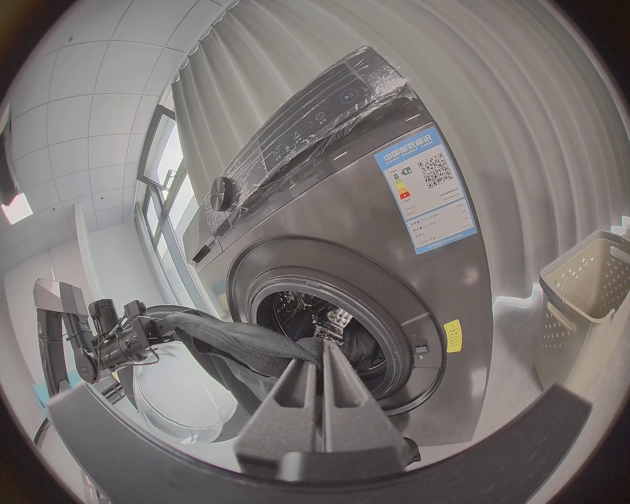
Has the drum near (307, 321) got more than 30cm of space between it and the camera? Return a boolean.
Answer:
true
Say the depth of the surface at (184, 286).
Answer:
219.5cm
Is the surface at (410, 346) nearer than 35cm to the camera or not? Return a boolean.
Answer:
true
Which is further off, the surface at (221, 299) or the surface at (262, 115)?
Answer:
the surface at (262, 115)
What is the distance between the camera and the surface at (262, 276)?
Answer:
29.3cm
